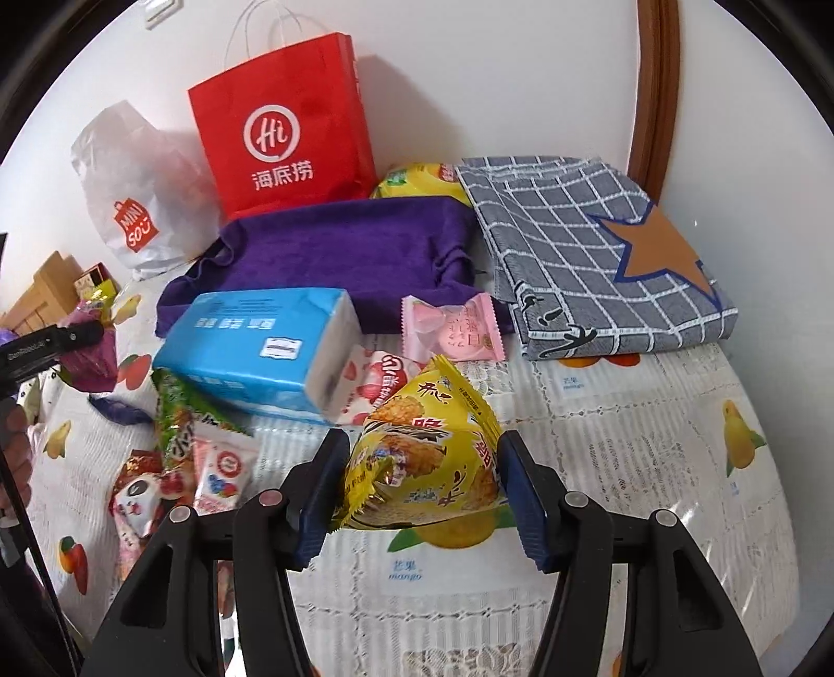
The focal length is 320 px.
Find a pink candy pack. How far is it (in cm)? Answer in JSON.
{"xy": [451, 328], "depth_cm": 22.5}
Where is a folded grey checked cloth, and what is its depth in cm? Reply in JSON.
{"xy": [589, 250], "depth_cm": 29.0}
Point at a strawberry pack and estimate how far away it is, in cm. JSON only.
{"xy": [376, 386], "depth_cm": 19.8}
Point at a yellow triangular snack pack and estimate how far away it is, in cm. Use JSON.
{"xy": [422, 448], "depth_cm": 8.6}
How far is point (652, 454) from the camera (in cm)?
16.9
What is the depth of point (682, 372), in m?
0.210
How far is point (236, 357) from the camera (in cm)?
17.8
